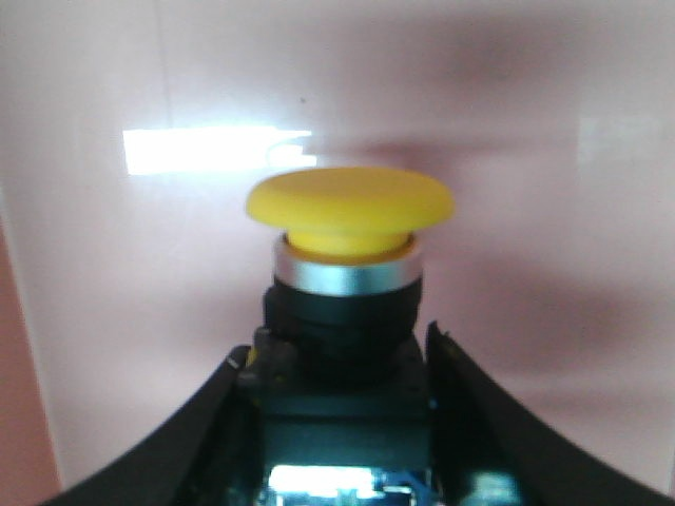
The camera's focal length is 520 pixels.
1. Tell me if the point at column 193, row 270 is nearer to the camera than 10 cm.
no
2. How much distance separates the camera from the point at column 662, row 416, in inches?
7.0 in
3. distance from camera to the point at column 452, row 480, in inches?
3.8 in
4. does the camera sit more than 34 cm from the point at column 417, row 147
no
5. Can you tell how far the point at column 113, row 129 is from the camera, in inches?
6.1 in
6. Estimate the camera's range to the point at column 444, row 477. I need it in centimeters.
10.1 cm
